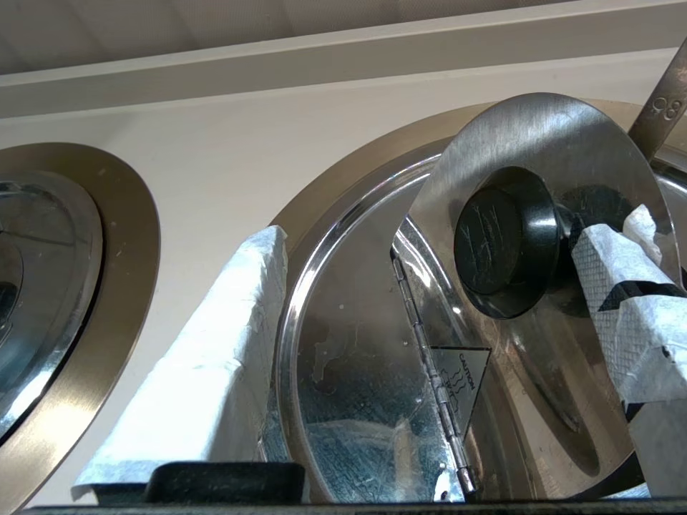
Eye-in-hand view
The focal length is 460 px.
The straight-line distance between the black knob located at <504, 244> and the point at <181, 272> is 18.9 cm.
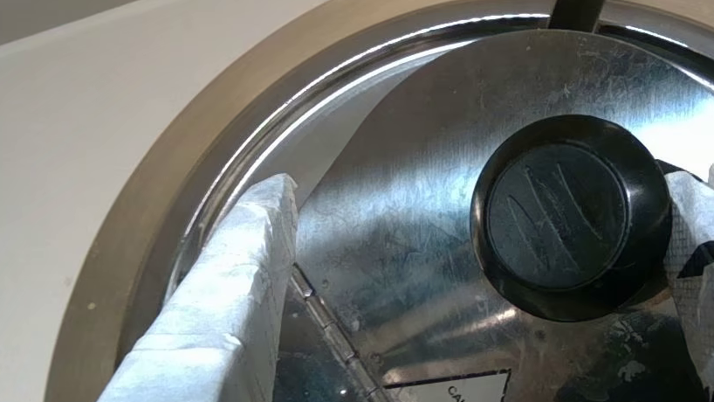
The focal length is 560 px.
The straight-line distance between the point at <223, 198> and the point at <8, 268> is 8.5 cm.
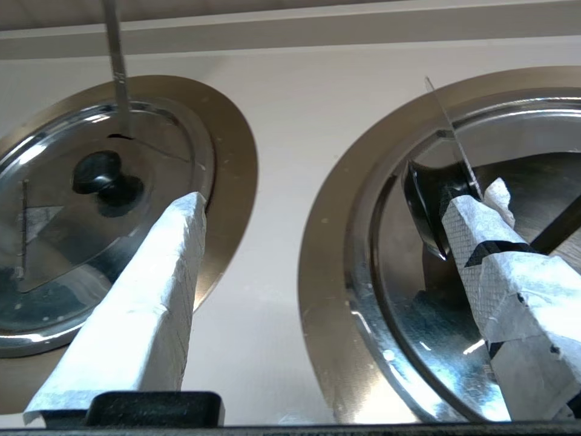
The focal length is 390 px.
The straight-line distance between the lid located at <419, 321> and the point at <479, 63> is 21.4 cm.
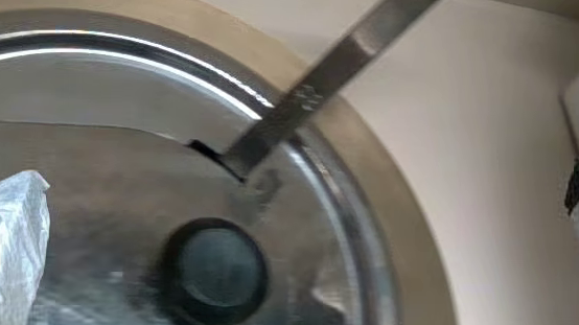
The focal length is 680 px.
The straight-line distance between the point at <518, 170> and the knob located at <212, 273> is 20.4 cm.
